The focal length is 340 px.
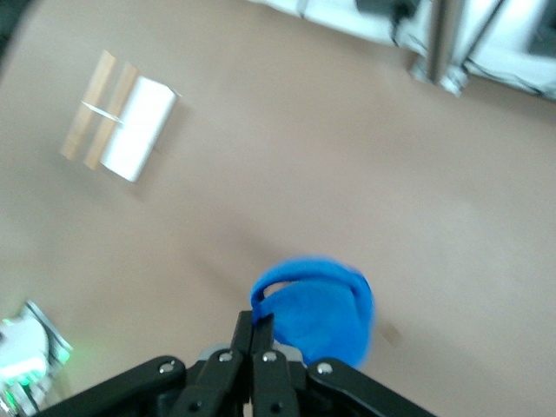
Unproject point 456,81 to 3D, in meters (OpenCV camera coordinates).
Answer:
(0.310, -0.227, 0.587)

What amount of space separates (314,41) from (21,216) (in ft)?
3.051

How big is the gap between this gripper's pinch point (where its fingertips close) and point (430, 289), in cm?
47.5

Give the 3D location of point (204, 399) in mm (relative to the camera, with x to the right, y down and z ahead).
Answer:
(-20, 51, 89)

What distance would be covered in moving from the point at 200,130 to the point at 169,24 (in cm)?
32.7

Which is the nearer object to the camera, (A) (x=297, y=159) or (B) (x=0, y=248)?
(A) (x=297, y=159)

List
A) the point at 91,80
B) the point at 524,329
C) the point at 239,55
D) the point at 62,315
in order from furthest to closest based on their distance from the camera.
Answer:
1. the point at 91,80
2. the point at 62,315
3. the point at 239,55
4. the point at 524,329

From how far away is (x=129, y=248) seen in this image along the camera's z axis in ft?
2.608

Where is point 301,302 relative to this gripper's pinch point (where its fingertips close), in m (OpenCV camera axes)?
(0.021, -0.014, 0.000)

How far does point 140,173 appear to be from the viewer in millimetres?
820

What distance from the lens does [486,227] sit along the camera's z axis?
0.540 meters

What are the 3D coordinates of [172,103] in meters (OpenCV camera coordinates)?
(-0.263, -0.259, 0.818)

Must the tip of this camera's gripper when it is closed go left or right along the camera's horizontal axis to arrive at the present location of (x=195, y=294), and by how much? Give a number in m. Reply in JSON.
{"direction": "left", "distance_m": 0.168}

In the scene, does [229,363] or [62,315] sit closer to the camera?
[229,363]

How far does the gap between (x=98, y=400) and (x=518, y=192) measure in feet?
2.034

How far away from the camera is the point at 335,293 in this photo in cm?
17.2

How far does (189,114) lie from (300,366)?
76.3 centimetres

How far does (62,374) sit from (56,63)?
87.8cm

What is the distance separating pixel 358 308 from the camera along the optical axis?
0.182m

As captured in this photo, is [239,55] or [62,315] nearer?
[239,55]

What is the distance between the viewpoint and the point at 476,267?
536mm

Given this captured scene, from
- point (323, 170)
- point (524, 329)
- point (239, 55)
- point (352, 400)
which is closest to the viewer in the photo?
point (352, 400)

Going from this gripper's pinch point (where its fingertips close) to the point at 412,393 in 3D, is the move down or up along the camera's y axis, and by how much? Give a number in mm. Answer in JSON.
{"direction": "down", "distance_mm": 239}

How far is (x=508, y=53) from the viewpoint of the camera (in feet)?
1.781

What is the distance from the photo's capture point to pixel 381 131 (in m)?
0.626

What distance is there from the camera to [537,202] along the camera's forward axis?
521 millimetres

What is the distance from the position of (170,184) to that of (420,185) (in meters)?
0.536
